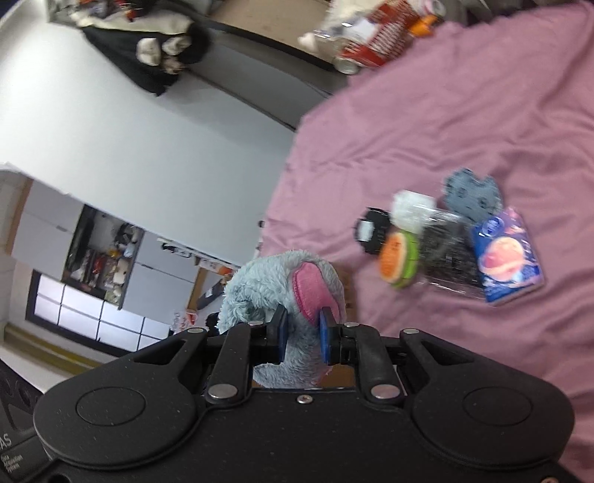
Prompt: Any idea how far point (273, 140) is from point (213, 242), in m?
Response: 0.713 meters

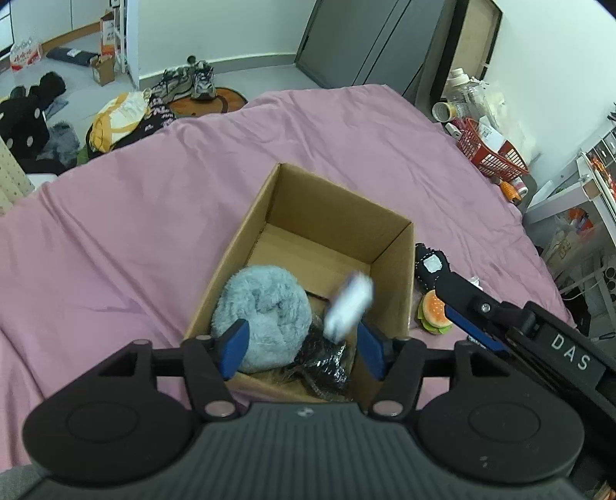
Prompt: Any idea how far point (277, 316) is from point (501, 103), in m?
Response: 0.998 meters

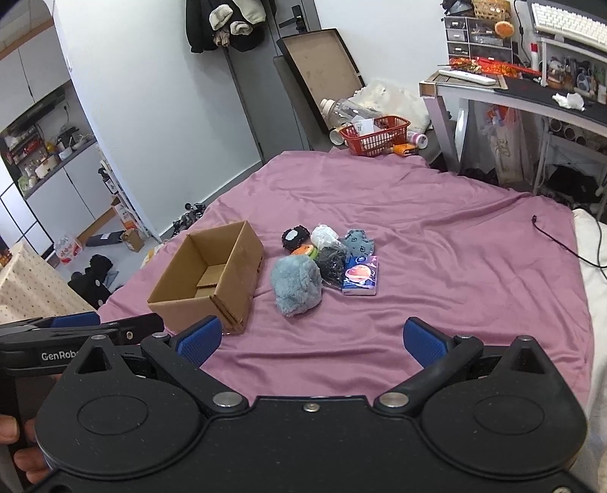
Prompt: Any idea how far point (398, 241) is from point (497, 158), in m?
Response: 0.617 meters

